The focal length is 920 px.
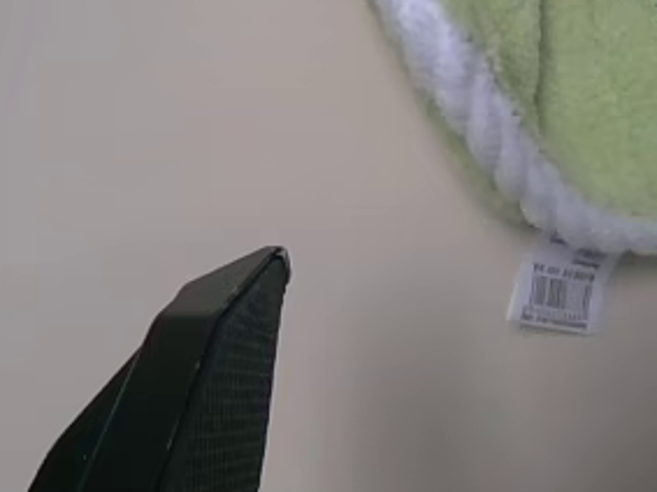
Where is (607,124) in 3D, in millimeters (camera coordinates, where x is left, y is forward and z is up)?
(-61, 194, 27)

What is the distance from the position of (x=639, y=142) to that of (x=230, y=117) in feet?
0.297

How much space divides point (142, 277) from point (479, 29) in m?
0.091

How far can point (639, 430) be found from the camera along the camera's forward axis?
0.202m

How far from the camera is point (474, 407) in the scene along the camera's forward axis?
20.4 centimetres

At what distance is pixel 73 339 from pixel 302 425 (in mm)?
54

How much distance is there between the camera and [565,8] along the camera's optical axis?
193mm

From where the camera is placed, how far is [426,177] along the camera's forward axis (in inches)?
8.03

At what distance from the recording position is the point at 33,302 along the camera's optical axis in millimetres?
212

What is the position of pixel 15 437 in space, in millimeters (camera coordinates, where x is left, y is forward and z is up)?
(68, 214, -42)

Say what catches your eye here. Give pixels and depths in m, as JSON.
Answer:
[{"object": "small white label", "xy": [558, 291], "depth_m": 0.200}]

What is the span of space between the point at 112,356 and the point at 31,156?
0.047 m

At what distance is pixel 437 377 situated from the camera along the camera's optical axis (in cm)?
20.4

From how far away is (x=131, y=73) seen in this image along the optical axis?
208 mm

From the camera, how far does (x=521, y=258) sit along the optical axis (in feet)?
0.661
